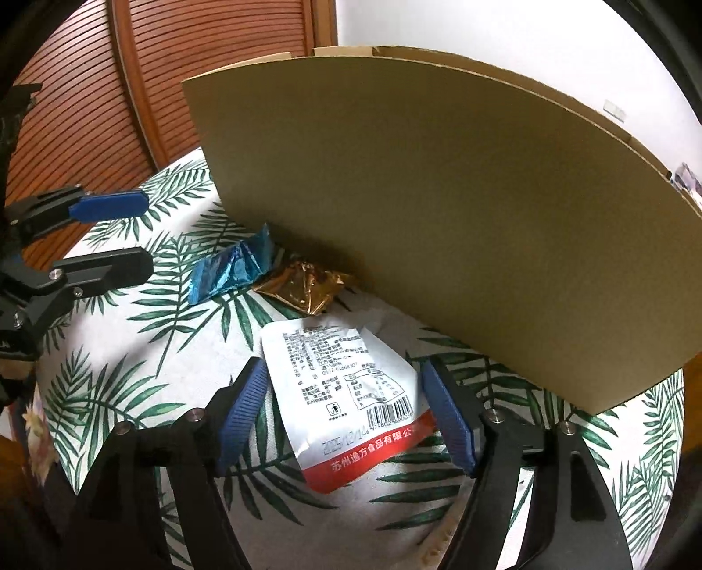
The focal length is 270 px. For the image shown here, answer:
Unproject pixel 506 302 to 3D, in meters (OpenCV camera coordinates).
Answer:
(0.065, 0.005, 0.094)

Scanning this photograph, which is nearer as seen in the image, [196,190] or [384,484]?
[384,484]

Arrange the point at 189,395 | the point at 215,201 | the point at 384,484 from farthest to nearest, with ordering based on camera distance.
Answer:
the point at 215,201 > the point at 189,395 > the point at 384,484

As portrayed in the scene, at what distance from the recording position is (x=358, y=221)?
115 millimetres

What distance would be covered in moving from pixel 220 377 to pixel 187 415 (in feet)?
0.198

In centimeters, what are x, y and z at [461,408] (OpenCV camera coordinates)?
(3.8, 3.8, 7.6)

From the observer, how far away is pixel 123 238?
208 mm

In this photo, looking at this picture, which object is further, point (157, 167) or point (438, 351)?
point (157, 167)

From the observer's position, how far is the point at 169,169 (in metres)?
0.295

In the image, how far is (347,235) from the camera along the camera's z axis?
12.7 cm

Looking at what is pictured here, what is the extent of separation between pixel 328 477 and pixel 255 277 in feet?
0.384

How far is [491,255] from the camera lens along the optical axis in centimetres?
8.4

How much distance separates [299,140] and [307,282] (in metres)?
0.069

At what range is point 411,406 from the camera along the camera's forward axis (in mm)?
108

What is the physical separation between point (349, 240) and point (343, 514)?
128 mm

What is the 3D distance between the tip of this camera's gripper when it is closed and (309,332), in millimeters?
24

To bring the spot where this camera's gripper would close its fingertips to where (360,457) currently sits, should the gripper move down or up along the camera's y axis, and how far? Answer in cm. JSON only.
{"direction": "down", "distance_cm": 3.2}

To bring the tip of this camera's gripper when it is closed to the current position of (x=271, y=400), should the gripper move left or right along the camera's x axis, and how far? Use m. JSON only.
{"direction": "left", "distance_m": 0.036}

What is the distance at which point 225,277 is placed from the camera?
0.517 ft

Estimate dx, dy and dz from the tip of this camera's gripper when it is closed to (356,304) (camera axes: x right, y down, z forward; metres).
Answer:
(0.006, -0.029, 0.024)

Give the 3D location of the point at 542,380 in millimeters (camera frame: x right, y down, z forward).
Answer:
(106, 48, 109)

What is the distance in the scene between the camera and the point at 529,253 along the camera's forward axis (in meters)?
0.072

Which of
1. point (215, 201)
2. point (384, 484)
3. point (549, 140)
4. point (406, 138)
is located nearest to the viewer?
point (549, 140)

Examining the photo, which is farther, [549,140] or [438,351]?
[438,351]

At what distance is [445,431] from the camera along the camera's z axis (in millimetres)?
81

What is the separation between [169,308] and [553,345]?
0.724 feet

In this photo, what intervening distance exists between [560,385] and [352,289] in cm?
13.3
